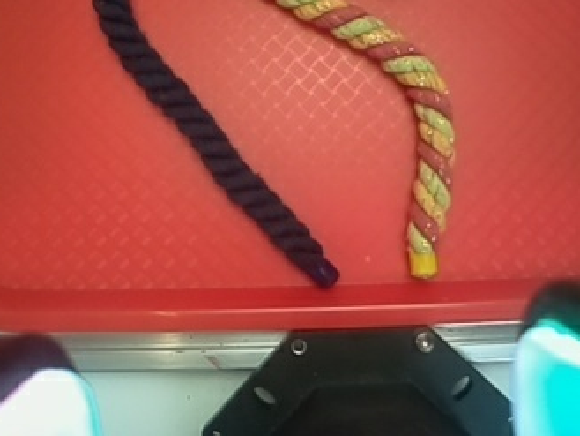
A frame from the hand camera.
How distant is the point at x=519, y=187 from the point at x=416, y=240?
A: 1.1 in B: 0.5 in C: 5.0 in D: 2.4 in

D: 2.4 in

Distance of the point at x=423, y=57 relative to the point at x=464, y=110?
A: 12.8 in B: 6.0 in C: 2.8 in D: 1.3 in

D: 1.3 in

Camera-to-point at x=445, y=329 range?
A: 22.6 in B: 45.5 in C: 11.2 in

C: 11.2 in

